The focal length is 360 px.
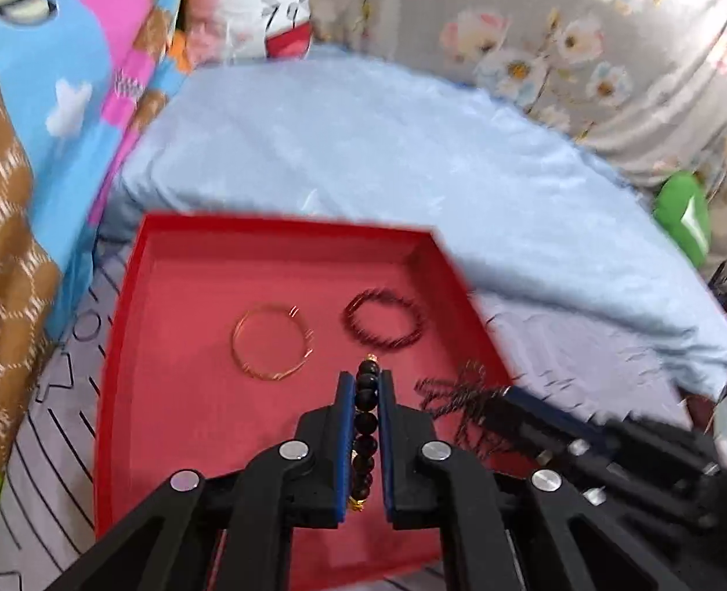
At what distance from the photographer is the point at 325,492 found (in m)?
0.070

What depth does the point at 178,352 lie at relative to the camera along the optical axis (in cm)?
21.2

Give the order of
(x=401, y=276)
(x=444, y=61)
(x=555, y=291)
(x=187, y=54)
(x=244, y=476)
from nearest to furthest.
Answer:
(x=244, y=476) → (x=401, y=276) → (x=555, y=291) → (x=187, y=54) → (x=444, y=61)

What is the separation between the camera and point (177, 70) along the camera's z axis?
1.426 ft

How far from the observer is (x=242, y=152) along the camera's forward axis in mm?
332

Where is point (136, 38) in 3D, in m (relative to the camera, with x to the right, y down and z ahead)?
(-0.253, -0.284, 0.258)

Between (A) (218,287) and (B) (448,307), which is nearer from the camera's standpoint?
(A) (218,287)

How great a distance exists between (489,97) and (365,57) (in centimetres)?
38.9

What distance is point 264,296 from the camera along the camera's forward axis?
0.872 feet

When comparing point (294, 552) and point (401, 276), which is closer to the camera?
point (294, 552)

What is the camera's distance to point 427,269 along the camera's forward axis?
12.20 inches

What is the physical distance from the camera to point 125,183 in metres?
0.262

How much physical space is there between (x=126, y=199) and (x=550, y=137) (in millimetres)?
1070

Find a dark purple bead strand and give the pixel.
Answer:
(452, 399)

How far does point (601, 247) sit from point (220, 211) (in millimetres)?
535

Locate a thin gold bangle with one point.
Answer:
[270, 342]

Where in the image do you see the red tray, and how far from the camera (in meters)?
(132, 352), 0.190 meters

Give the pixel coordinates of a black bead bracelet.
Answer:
(366, 422)

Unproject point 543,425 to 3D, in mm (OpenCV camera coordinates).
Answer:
(70, 51, 120)

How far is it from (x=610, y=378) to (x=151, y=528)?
1.351 feet

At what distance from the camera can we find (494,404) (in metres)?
0.140

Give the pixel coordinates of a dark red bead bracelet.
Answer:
(382, 317)
